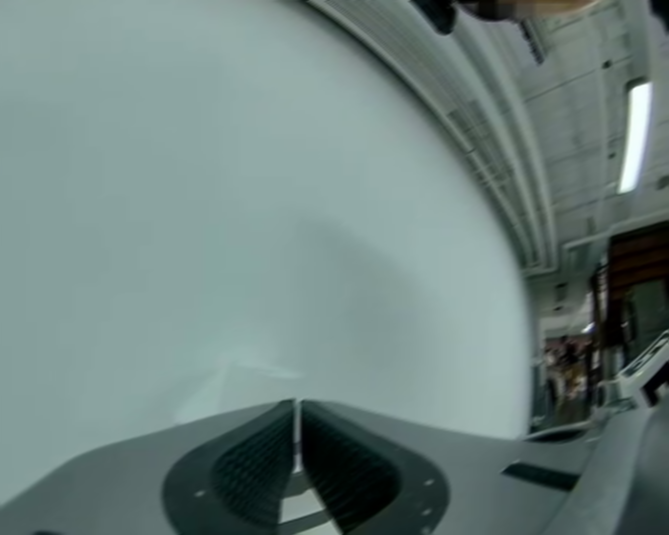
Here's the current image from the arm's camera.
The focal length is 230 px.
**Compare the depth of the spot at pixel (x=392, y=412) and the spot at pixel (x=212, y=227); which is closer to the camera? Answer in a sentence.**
Weighing the spot at pixel (x=392, y=412) against the spot at pixel (x=212, y=227) for camera distance, the nearer is the spot at pixel (x=212, y=227).

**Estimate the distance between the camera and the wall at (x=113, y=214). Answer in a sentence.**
As far as I can tell, the wall at (x=113, y=214) is 0.182 metres from the camera.

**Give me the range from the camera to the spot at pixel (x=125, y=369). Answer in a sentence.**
From the viewpoint of this photo, the spot at pixel (x=125, y=369) is 0.153 metres away.

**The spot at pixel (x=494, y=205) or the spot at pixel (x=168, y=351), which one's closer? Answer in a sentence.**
Depth-wise, of the spot at pixel (x=168, y=351) and the spot at pixel (x=494, y=205), the nearer is the spot at pixel (x=168, y=351).

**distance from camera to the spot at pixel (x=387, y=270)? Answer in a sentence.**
Relative to the camera, the spot at pixel (x=387, y=270) sits at a depth of 0.485 metres.

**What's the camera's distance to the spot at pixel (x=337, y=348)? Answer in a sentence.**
From where the picture was taken, the spot at pixel (x=337, y=348) is about 0.338 metres away.

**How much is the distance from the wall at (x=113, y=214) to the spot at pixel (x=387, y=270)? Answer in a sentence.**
The segment joining the wall at (x=113, y=214) and the spot at pixel (x=387, y=270) has a length of 0.467 metres.

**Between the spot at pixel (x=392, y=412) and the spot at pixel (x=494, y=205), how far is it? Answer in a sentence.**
Taking depth into account, the spot at pixel (x=494, y=205) and the spot at pixel (x=392, y=412) are 2.427 metres apart.

